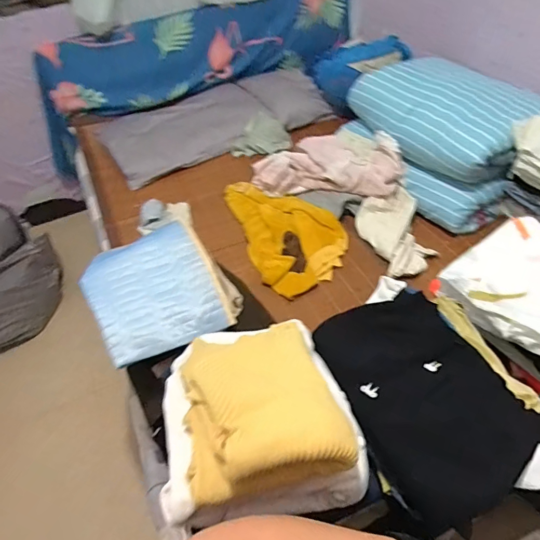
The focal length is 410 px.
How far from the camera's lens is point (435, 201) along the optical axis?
4.346 feet

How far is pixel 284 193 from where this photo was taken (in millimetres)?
1460

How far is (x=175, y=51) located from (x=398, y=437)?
187.9cm

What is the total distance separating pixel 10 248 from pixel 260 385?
161.1 cm

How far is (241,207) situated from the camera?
57.61 inches

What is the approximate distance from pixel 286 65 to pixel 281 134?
2.119 ft

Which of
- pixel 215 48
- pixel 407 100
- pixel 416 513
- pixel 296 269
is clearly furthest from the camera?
pixel 215 48

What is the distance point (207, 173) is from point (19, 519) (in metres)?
1.34

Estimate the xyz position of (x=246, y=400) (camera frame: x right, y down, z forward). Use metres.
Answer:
(-0.028, 0.159, 0.502)

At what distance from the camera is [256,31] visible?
1972mm

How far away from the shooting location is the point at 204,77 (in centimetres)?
196.0

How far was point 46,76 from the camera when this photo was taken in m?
1.63

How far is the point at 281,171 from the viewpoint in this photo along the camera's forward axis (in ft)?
4.70

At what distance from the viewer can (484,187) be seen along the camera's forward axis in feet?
4.14

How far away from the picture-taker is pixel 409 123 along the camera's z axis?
1.34 metres

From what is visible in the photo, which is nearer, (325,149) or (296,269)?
(296,269)

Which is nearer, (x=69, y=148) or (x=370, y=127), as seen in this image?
(x=370, y=127)

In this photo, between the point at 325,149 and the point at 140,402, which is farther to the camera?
the point at 325,149

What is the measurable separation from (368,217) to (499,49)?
852mm

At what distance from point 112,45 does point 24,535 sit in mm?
1805

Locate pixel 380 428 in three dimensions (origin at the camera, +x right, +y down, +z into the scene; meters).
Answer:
(0.155, 0.221, 0.577)

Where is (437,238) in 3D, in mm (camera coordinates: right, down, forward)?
(538, -103, 1325)

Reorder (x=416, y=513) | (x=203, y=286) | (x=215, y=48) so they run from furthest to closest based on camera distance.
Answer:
1. (x=215, y=48)
2. (x=203, y=286)
3. (x=416, y=513)
